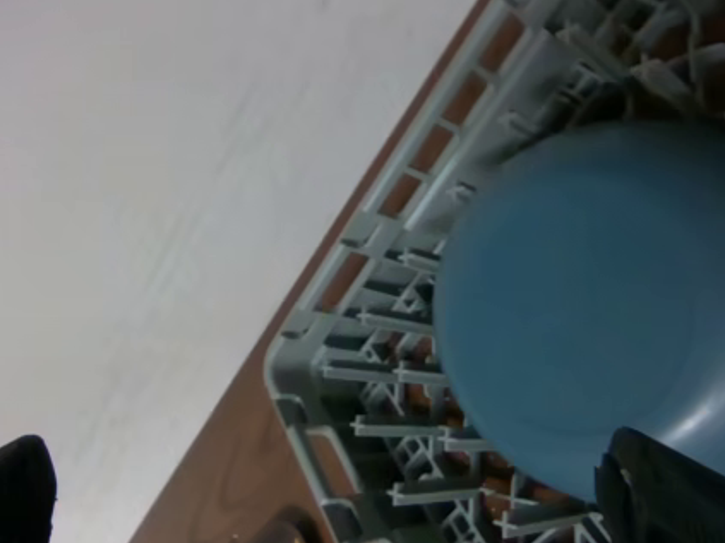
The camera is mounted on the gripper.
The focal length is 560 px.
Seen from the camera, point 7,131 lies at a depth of 0.397 m.
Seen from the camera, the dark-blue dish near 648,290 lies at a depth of 0.246 m.
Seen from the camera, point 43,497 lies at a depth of 0.086 m.
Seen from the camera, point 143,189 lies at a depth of 0.476 m.
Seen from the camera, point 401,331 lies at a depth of 0.460 m.
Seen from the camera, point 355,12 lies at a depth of 0.464 m.
